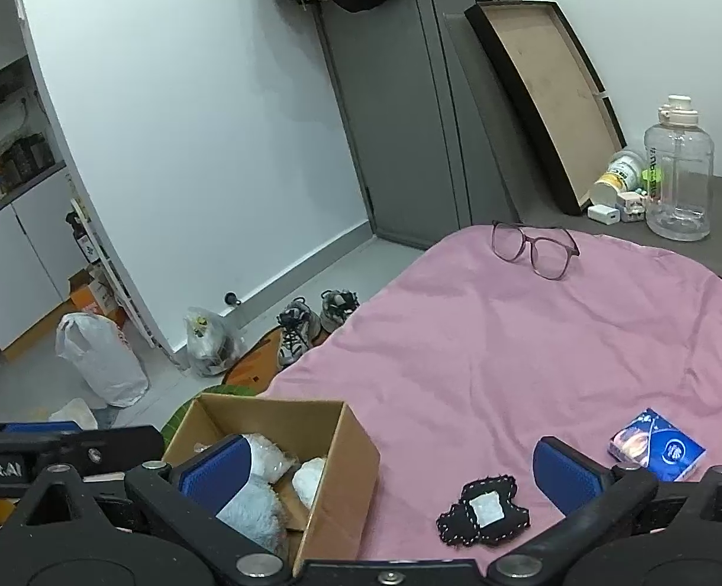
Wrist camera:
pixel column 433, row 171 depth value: 141.6 centimetres
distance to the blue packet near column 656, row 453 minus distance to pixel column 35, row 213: -157.3 centimetres
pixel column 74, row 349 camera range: 113.6 centimetres
